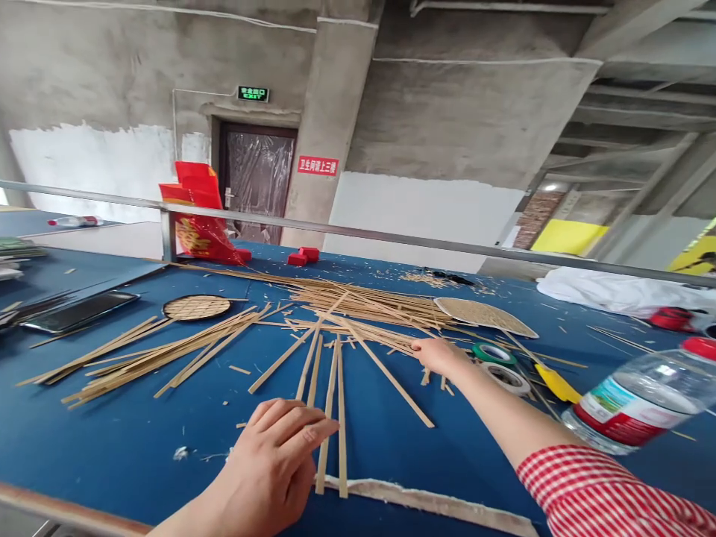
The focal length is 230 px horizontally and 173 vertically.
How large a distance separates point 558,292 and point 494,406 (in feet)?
4.10

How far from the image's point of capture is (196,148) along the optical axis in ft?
7.41

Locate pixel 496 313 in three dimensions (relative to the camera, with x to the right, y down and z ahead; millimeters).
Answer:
(416, 184, 849)

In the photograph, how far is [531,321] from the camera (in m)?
0.90

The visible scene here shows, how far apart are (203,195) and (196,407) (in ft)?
2.37

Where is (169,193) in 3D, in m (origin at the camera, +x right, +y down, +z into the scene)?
(-0.569, -0.307, 0.602)

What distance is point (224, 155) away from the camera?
2487 mm

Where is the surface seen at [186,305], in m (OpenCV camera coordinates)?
(-0.397, 0.115, 0.473)

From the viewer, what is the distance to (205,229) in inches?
26.40

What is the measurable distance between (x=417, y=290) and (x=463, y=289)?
255 millimetres

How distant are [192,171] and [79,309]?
1.966 ft

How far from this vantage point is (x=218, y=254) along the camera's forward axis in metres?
0.74

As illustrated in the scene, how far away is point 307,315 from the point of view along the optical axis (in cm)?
55.3

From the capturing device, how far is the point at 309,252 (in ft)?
3.30

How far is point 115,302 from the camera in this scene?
1.382 feet

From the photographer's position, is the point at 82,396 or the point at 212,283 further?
the point at 212,283

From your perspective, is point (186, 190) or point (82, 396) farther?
point (186, 190)

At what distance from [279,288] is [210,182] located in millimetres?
507

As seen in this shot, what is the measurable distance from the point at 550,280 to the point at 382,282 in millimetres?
957

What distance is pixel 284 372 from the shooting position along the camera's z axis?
364 millimetres
